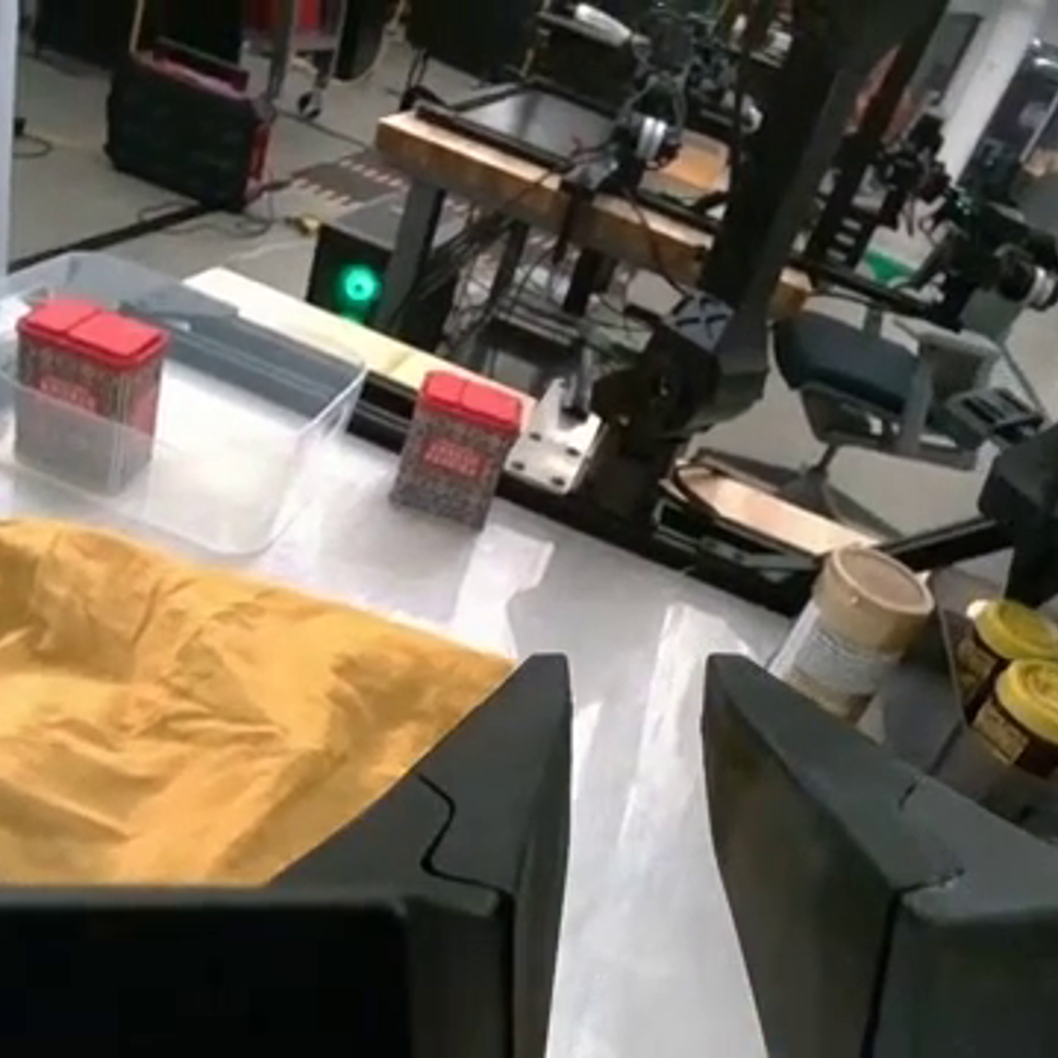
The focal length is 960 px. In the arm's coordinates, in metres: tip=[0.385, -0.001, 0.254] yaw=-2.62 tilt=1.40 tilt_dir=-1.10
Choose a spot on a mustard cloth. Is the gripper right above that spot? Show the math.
Mustard cloth: at (19, 692)
Going straight down, the gripper lands: below the image
Gap right in the image ≈ -0.164 m
Gap up in the image ≈ 0.212 m
Image right, in the arm's axes = (cos(yaw), sin(yaw)) = (cos(-2.62), sin(-2.62)) = (-0.867, -0.498)
Image up, in the arm's axes = (-sin(yaw), cos(yaw)) = (0.498, -0.867)
Move = gap right * image right + gap up * image up = -0.164 * (-0.867, -0.498) + 0.212 * (0.498, -0.867) = (0.248, -0.102) m
New position = tip + move = (0.385, -0.001) + (0.248, -0.102) = (0.633, -0.103) m
Length of the move = sqrt(0.248^2 + (-0.102)^2) = 0.268 m
Lined up (within 0.02 m)? 0.268 >= 0.02, so no
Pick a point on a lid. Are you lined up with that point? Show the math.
Lid: at (1044, 695)
Going straight down, the gripper lands: below the image
Gap right in the image ≈ 0.281 m
Gap up in the image ≈ 0.274 m
Image right, in the arm's axes = (cos(yaw), sin(yaw)) = (cos(-2.62), sin(-2.62)) = (-0.867, -0.498)
Image up, in the arm's axes = (-sin(yaw), cos(yaw)) = (0.498, -0.867)
Move = gap right * image right + gap up * image up = 0.281 * (-0.867, -0.498) + 0.274 * (0.498, -0.867) = (-0.107, -0.377) m
New position = tip + move = (0.385, -0.001) + (-0.107, -0.377) = (0.278, -0.378) m
Length of the move = sqrt((-0.107)^2 + (-0.377)^2) = 0.392 m
Lined up (within 0.02 m)? 0.392 >= 0.02, so no
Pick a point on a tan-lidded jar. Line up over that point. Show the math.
Tan-lidded jar: at (862, 618)
Going straight down, the gripper lands: below the image
Gap right in the image ≈ 0.202 m
Gap up in the image ≈ 0.319 m
Image right, in the arm's axes = (cos(yaw), sin(yaw)) = (cos(-2.62), sin(-2.62)) = (-0.867, -0.498)
Image up, in the arm's axes = (-sin(yaw), cos(yaw)) = (0.498, -0.867)
Move = gap right * image right + gap up * image up = 0.202 * (-0.867, -0.498) + 0.319 * (0.498, -0.867) = (-0.016, -0.377) m
New position = tip + move = (0.385, -0.001) + (-0.016, -0.377) = (0.369, -0.378) m
Length of the move = sqrt((-0.016)^2 + (-0.377)^2) = 0.377 m
Lined up before the move (within 0.02 m)? 0.377 >= 0.02, so no
